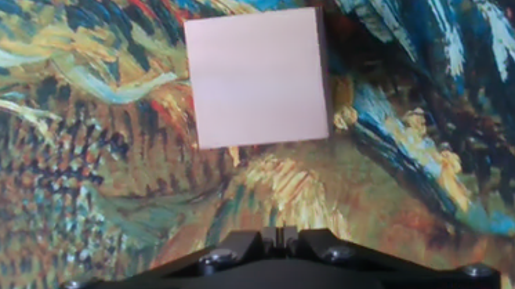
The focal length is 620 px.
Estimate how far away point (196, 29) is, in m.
0.278
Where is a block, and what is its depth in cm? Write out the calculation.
Location: (257, 79)
Edge pixels: (191, 86), (326, 71)
Span in pixels = √((326 − 191)² + (86 − 71)²) = 136 px
Physical span ≈ 6.1 cm
Distance from the camera = focal length × physical span / span in pixels = 620 × 6.1 / 136 = 27.8 cm
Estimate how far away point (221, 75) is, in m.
0.277
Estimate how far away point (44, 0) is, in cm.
34.0
